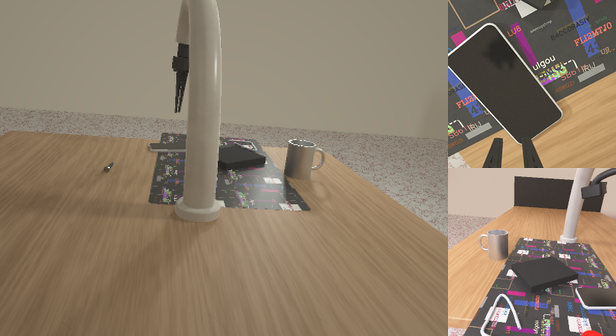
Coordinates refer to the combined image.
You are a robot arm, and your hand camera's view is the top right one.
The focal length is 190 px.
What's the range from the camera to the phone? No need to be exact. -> It's 242mm away.
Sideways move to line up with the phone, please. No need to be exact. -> Best guess: 10mm to the left.
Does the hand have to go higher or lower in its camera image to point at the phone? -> Up, toward the phone.
